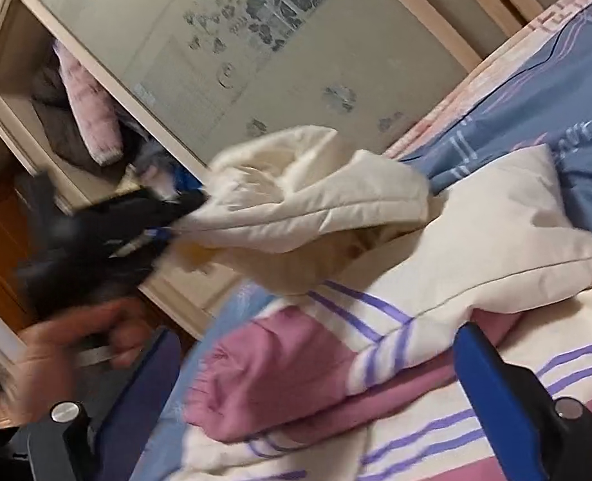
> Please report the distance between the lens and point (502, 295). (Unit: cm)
20.4cm
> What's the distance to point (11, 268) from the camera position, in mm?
1812mm
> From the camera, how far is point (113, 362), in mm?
205mm
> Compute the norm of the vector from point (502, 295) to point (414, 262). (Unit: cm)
7.9cm
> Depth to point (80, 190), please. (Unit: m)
1.480m
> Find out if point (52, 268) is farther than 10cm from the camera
yes
